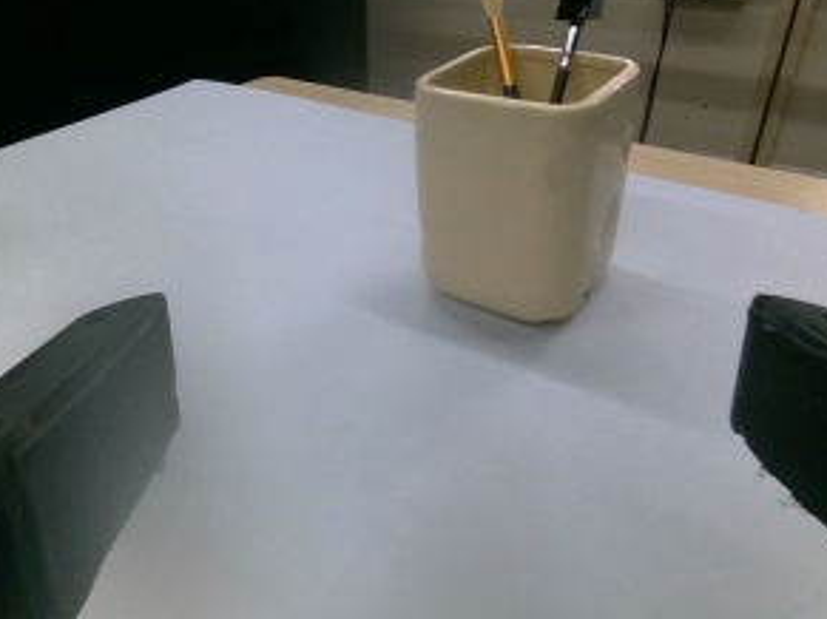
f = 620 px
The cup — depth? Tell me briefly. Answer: Somewhere near 10 inches.
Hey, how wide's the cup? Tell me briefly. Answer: About 4 inches.
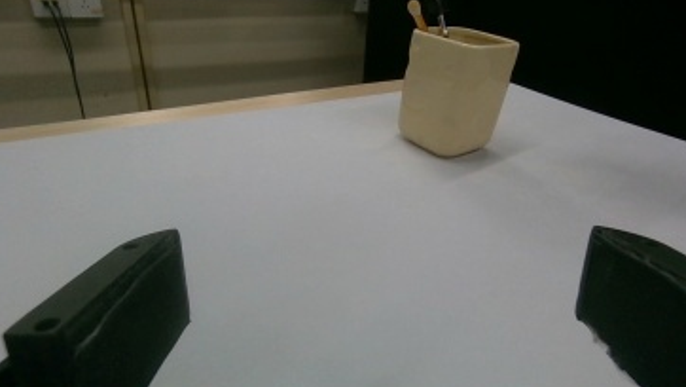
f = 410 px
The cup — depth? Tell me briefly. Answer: Somewhere near 14 inches.
